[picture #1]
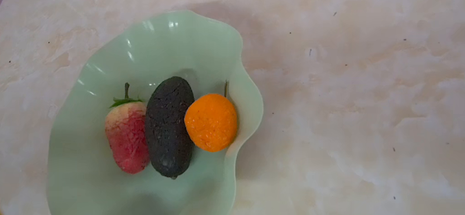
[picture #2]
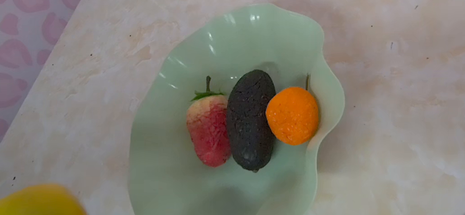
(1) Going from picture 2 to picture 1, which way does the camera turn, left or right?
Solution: right
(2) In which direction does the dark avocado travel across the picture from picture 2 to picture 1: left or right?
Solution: left
